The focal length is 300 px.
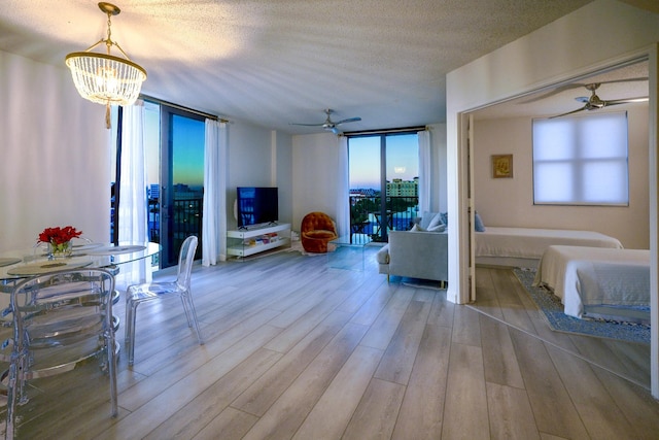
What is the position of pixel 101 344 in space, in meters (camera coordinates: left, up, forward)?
(1.56, -0.85, 2.05)

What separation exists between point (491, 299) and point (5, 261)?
14.3 ft

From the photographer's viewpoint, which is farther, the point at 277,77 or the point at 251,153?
the point at 251,153

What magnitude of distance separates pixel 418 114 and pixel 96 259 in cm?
508

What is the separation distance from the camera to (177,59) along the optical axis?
303 cm

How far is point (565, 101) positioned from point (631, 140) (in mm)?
1518

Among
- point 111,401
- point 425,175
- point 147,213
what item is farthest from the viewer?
point 425,175

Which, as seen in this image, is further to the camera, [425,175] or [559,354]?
[425,175]

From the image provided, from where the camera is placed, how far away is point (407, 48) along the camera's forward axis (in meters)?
2.87

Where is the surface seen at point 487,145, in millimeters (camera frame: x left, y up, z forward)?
(-3121, 1464, 5941)

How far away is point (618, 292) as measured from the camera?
2.73 metres

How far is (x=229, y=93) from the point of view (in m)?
4.13

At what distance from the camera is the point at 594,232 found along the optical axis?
16.7ft

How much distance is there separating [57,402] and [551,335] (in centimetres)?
354

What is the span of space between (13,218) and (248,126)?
3947mm

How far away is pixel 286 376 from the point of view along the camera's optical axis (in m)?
1.98

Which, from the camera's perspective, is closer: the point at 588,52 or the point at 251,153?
the point at 588,52

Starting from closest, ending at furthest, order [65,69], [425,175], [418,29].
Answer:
[418,29] < [65,69] < [425,175]

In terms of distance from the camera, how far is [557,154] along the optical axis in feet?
18.2

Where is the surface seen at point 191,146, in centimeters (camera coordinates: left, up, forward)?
(231, 122, 502)

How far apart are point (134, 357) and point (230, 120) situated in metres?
4.46

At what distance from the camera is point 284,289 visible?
3.86 metres

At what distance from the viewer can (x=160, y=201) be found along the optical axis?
4.55m
